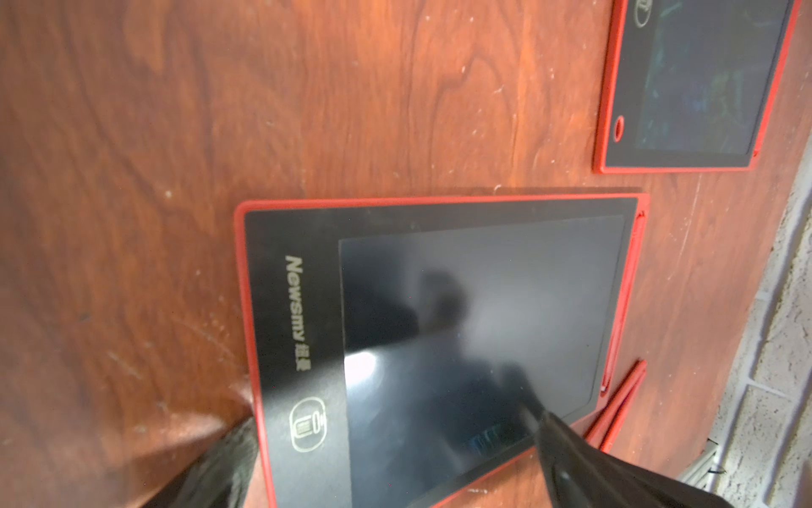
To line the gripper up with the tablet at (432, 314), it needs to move 0.5 inches right.
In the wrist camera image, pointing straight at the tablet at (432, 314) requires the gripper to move up.
